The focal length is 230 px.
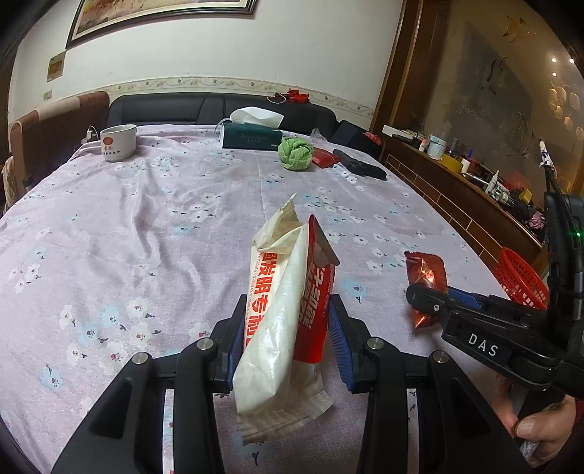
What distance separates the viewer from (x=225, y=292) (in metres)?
0.170

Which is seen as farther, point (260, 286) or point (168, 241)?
point (168, 241)

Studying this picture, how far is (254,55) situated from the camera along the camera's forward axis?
1.246m

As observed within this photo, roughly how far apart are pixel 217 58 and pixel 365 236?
70.80 inches

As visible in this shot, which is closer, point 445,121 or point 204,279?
point 204,279

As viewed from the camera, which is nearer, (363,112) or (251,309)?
(251,309)

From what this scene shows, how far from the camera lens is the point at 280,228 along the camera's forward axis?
0.103m

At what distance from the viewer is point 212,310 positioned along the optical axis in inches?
6.06

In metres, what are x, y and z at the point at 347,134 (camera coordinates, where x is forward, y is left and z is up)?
(1.301, -0.365, 0.704)

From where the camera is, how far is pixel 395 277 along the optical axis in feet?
0.774

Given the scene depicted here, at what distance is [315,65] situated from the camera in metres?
1.350

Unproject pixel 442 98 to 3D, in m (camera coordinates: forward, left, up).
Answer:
(0.966, -0.975, 0.925)

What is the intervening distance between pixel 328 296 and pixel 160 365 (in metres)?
0.083

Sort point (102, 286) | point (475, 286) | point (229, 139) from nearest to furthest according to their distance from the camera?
point (102, 286) < point (475, 286) < point (229, 139)

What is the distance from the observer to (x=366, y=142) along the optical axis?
127.9 centimetres

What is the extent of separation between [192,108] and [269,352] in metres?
1.652

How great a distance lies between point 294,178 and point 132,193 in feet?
0.909

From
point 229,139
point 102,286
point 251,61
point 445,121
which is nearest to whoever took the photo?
point 102,286

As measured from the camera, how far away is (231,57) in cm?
122.8

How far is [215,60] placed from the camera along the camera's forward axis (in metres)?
1.218

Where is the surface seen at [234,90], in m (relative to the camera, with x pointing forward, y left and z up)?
(1.403, 0.434, 1.173)

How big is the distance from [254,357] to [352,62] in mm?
2045

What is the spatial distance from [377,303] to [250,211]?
183 mm
